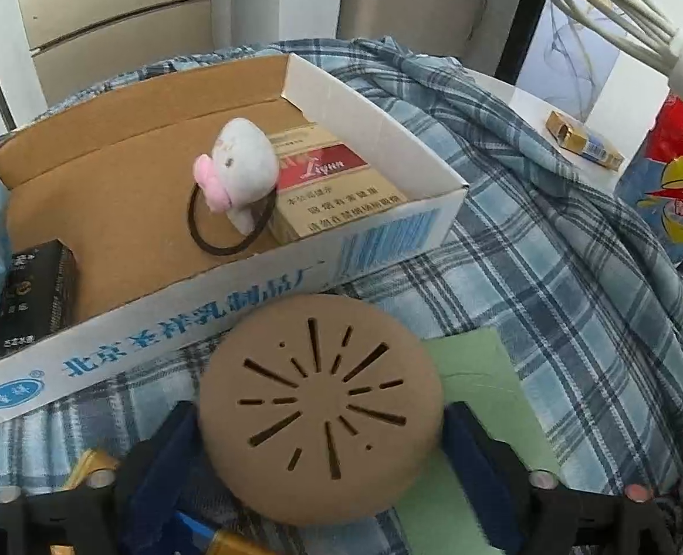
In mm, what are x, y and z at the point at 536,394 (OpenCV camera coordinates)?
(87, 49, 136)

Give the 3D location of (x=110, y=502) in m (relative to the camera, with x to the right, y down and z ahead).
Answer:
(-0.050, 0.048, 0.055)

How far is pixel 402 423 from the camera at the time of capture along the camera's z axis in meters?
0.100

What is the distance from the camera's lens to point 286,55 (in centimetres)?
23.3

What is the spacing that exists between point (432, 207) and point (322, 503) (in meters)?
0.117

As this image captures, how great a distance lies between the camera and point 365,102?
0.187m

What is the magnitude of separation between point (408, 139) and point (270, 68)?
0.139 metres

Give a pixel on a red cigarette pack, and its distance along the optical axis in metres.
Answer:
(334, 185), 0.160 metres

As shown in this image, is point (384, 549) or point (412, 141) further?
point (412, 141)

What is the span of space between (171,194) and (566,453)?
0.234m

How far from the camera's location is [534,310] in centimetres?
16.6

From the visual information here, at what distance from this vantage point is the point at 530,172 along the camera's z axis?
0.215 meters

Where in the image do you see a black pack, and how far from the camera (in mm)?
(29, 300), 104 mm

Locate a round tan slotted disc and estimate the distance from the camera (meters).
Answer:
(320, 409), 0.101 meters

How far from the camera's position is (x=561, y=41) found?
1.244m

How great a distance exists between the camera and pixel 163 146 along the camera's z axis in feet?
0.675

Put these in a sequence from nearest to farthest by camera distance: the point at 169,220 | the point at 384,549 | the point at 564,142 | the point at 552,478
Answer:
the point at 552,478 → the point at 384,549 → the point at 169,220 → the point at 564,142

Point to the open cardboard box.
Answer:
[182,323]

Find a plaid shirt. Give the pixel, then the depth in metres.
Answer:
(557, 265), 0.183 metres

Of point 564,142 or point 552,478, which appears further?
point 564,142

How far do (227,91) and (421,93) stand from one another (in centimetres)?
14.8

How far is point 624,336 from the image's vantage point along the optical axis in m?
0.165

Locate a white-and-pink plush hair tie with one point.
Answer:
[237, 171]
